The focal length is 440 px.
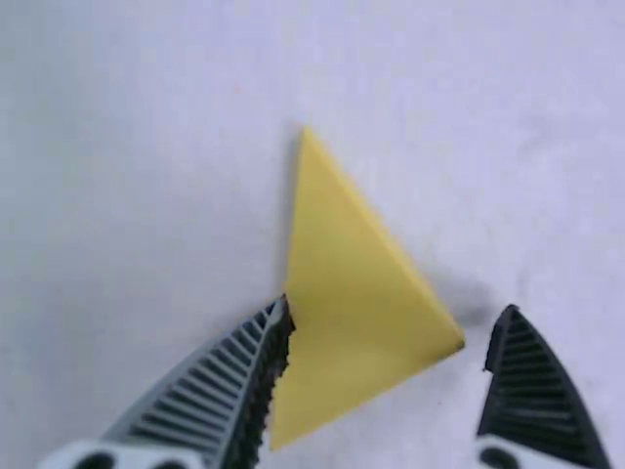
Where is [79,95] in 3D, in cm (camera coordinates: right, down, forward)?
(-6.2, -3.7, 11.8)

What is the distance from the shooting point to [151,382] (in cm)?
13.7

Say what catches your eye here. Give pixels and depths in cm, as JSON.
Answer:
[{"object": "yellow triangle", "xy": [347, 294], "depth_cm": 11.9}]

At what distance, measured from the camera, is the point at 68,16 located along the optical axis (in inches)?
4.47

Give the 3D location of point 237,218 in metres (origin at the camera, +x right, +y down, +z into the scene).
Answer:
(-0.020, -0.005, 0.121)

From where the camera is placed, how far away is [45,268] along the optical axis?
0.132 m

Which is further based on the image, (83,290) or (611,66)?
(83,290)

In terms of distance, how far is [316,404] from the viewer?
0.420 ft

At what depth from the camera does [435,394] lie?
12.8 centimetres

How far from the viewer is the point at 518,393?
0.292 feet

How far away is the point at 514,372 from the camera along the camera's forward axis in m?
0.094

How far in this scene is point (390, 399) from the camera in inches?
5.13

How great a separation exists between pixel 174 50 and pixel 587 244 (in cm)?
11.7

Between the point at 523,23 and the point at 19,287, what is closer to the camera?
the point at 523,23

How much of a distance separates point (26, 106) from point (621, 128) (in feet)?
0.503

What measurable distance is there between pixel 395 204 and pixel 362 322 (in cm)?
3.3

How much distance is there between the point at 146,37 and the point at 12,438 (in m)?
0.138

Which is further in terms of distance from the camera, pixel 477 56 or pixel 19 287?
pixel 19 287
